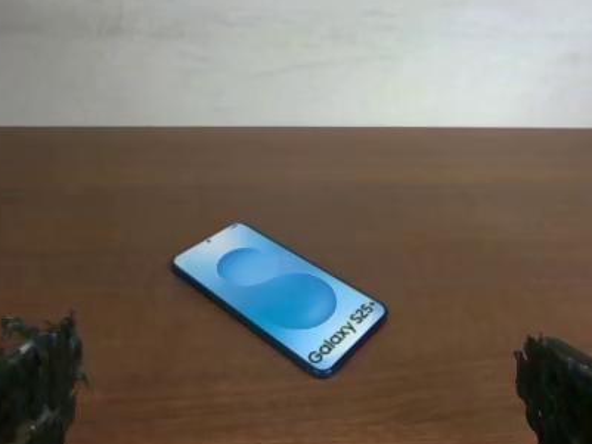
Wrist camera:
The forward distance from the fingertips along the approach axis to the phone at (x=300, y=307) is 194 millimeters.
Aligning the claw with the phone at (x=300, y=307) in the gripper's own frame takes 6 millimeters to the left and 149 millimeters down.
